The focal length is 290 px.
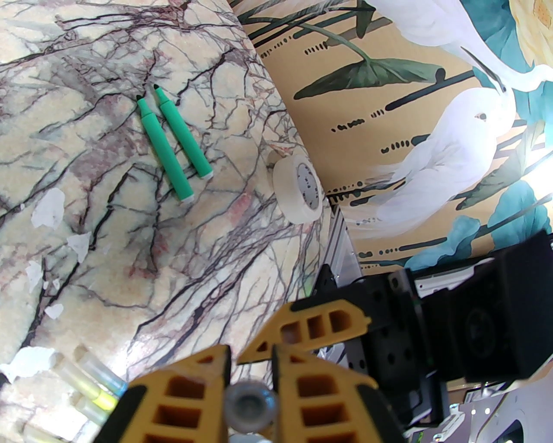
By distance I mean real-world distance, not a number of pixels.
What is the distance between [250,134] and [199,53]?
0.149m

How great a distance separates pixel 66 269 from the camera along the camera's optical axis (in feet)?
0.580

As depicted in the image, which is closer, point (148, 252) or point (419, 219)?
point (148, 252)

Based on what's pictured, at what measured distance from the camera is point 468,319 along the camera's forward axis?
7.1 cm

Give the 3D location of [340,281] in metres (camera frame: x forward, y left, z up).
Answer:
(0.616, -0.200, -0.155)

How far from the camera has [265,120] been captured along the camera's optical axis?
0.488 meters

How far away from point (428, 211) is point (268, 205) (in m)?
0.473

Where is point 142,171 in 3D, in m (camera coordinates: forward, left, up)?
(0.256, 0.102, 0.039)

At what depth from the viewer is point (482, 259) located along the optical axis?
616 mm

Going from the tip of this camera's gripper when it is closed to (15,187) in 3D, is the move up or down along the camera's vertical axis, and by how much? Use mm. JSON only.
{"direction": "up", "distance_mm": 64}

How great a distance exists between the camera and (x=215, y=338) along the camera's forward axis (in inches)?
11.13

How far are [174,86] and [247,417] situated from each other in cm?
33.8

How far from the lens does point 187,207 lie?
296 millimetres

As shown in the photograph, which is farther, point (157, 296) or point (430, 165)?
point (430, 165)

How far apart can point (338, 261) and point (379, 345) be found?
50.5 cm

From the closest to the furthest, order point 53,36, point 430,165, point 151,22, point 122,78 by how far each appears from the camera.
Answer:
1. point 53,36
2. point 122,78
3. point 151,22
4. point 430,165

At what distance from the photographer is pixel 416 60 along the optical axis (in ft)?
1.532

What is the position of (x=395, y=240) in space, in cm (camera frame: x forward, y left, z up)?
(71.1, -39.1, -7.6)

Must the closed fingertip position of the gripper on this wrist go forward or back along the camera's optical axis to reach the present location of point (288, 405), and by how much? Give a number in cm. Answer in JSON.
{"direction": "back", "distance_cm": 3.7}

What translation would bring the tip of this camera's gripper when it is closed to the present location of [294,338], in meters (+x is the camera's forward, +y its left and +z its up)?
(0.032, -0.025, -0.012)

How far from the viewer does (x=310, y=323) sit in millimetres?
127

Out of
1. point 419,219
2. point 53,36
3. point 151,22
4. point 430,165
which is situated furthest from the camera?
point 419,219

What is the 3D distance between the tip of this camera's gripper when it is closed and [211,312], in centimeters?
20.9

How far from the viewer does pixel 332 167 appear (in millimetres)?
678

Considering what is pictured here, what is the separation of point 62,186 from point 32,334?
0.115m

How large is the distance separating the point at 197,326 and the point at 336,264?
1.394 feet

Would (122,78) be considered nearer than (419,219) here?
Yes
